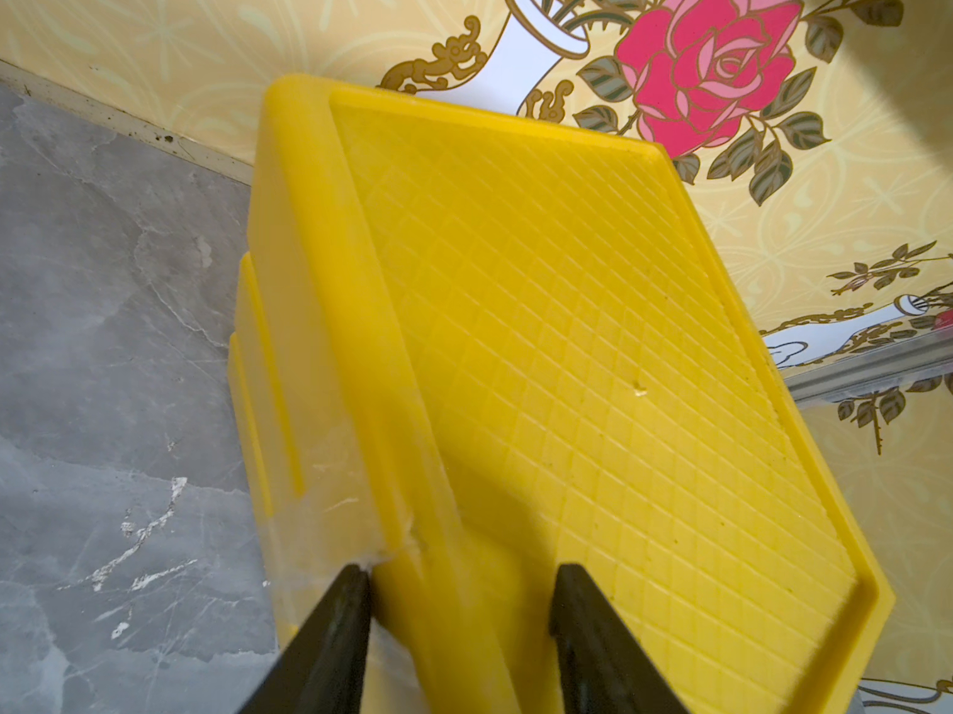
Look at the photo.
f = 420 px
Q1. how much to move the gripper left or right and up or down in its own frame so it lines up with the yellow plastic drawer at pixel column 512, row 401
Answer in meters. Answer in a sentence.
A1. Go 0.015 meters to the right and 0.027 meters up.

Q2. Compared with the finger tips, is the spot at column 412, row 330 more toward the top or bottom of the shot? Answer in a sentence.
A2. The spot at column 412, row 330 is closer to the top edge than the finger tips.

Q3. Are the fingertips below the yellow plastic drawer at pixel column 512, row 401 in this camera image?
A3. Yes.

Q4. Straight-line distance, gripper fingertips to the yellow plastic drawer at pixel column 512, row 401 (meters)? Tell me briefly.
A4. roughly 0.043 meters

